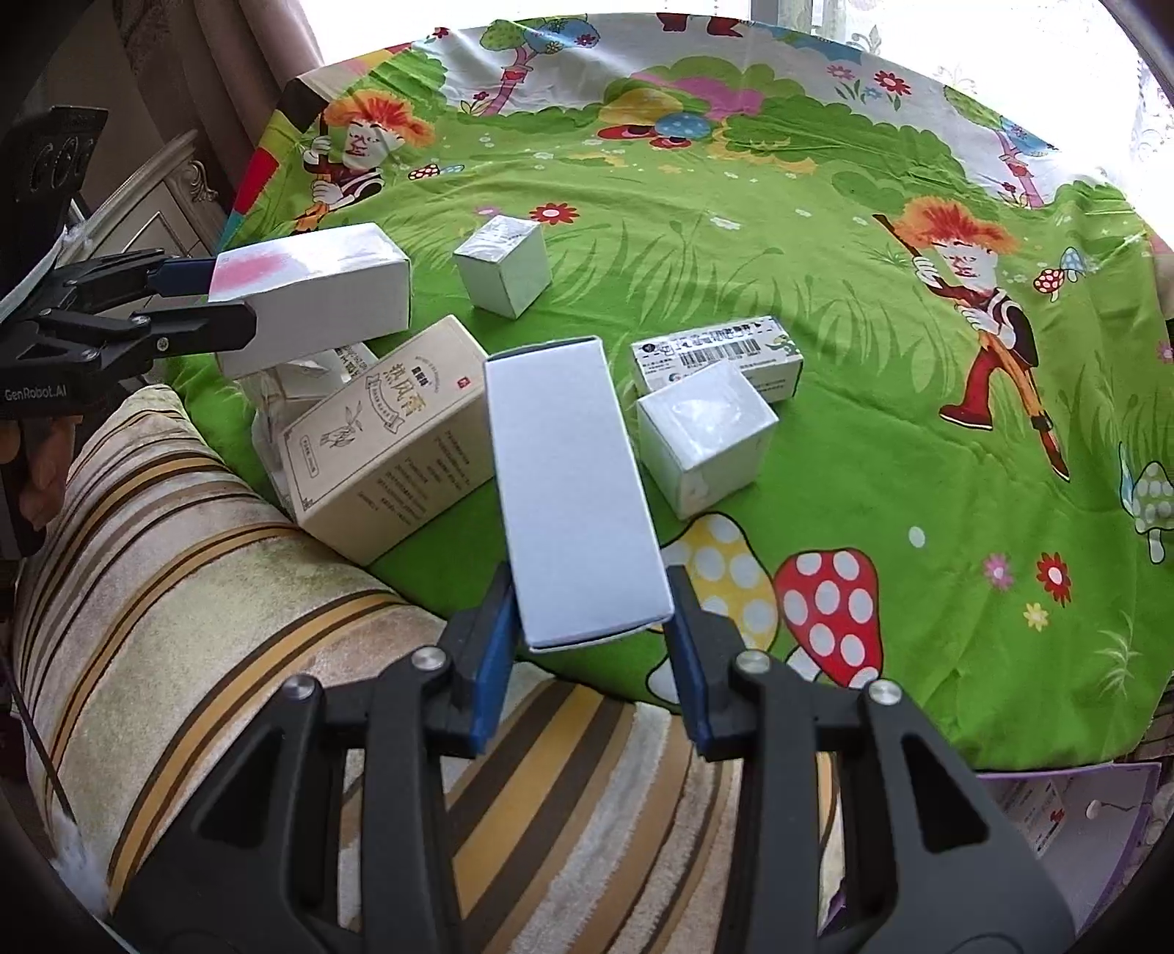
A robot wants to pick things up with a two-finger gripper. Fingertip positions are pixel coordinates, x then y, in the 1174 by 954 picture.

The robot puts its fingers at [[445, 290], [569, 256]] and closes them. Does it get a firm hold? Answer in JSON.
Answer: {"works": true}

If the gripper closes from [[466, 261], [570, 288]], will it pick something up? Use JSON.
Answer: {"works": true}

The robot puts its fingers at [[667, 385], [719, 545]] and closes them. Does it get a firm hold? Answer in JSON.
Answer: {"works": true}

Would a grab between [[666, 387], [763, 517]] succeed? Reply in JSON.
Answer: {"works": true}

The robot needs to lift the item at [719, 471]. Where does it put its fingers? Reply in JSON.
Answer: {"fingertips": [[660, 379], [752, 542]]}

